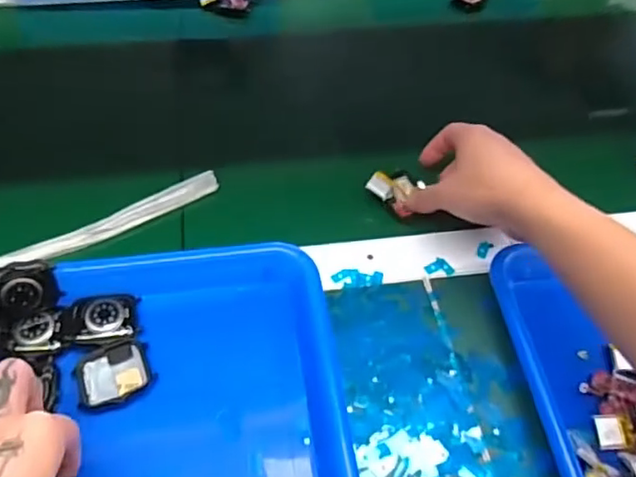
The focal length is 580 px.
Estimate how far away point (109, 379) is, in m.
0.371
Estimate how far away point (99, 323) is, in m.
0.389
